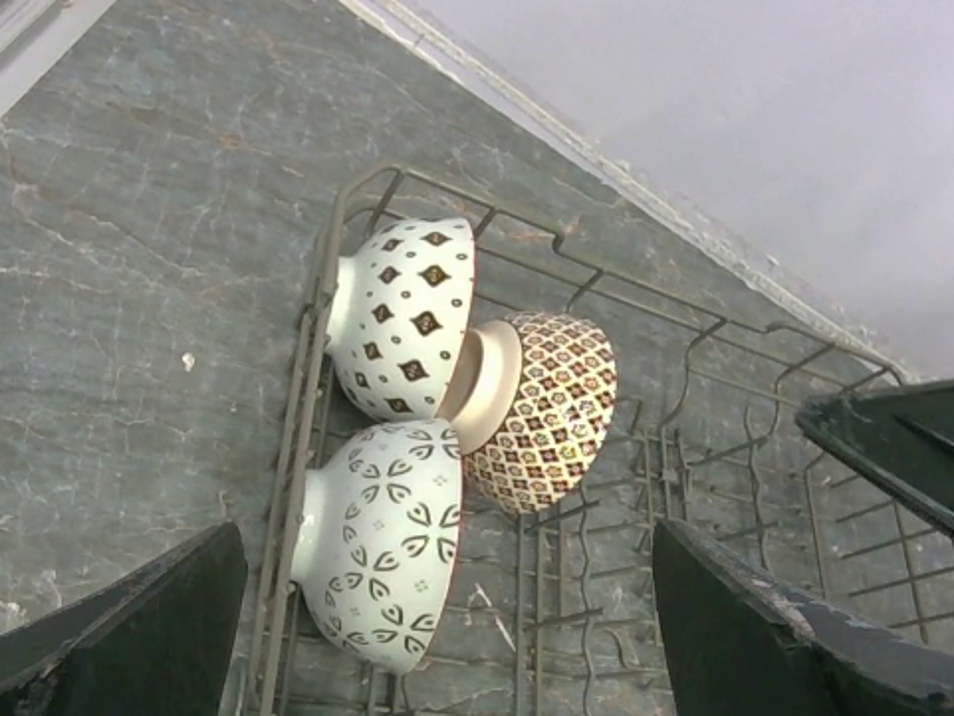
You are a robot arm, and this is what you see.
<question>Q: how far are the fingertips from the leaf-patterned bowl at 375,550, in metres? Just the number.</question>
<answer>0.156</answer>
